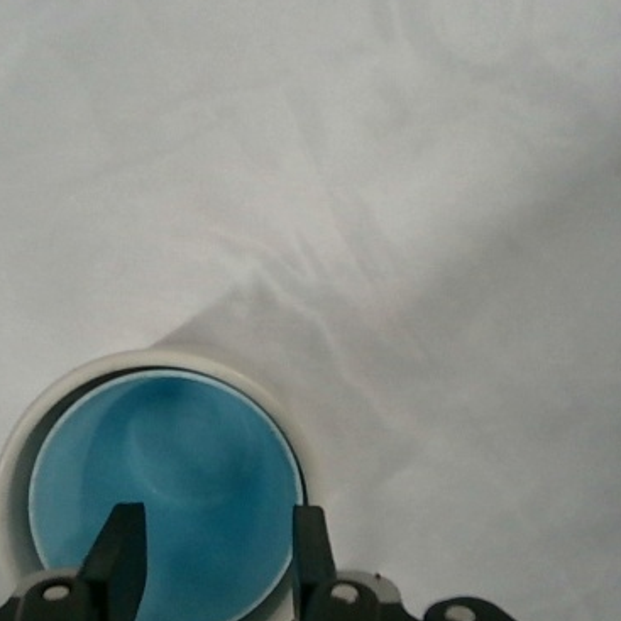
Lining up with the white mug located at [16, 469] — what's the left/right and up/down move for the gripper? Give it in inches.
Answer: 2.2 inches left, then 0.8 inches up
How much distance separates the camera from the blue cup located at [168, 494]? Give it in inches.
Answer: 9.8 inches
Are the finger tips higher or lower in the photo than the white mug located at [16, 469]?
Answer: lower
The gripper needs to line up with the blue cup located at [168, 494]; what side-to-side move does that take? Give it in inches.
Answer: 0.9 inches left
